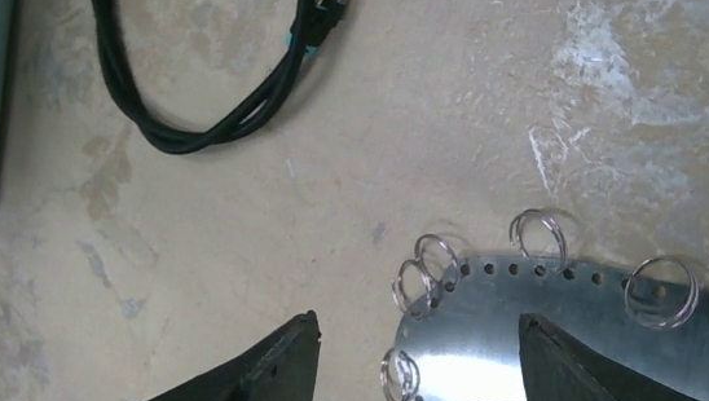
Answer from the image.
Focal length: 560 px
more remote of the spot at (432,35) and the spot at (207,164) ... spot at (207,164)
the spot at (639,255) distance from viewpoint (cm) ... 17.0
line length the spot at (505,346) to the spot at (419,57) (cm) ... 11.1
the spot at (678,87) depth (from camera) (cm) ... 15.7
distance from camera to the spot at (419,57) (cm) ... 20.9
